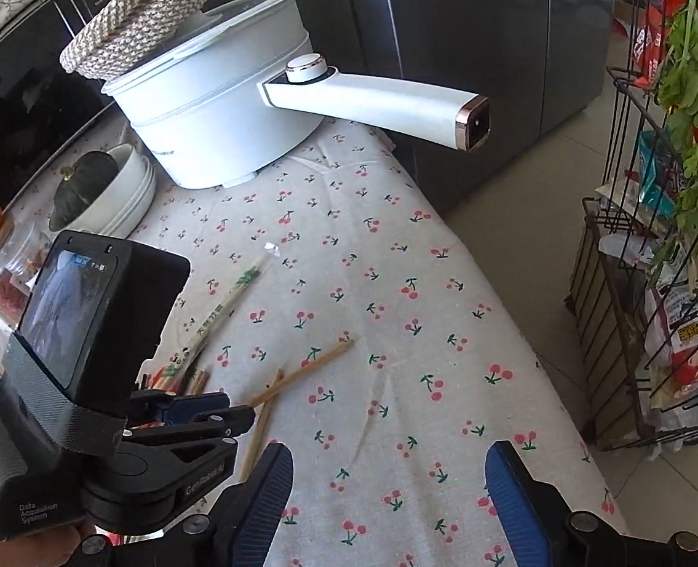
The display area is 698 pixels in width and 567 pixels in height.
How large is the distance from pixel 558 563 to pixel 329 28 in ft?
1.95

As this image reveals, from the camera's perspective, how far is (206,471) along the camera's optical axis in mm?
135

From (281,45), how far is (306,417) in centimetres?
33.9

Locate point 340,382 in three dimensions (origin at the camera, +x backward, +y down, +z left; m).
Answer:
(-0.242, 0.065, 0.006)

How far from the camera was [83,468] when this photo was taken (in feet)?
0.31

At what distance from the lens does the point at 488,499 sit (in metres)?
0.17

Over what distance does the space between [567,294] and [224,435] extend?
1.887ft

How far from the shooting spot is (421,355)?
237 millimetres

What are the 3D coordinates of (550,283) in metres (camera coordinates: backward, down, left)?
(-0.579, -0.011, -0.338)

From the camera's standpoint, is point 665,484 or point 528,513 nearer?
point 528,513

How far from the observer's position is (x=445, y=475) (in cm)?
18.7

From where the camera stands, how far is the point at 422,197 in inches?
13.06

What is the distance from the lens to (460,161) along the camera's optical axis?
0.63 metres

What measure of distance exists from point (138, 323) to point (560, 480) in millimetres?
217

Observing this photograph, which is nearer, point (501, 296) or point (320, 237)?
point (320, 237)

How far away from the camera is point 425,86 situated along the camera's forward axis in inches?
9.62

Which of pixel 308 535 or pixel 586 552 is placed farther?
pixel 308 535

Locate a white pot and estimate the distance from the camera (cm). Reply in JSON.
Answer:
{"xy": [217, 104], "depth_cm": 31.9}
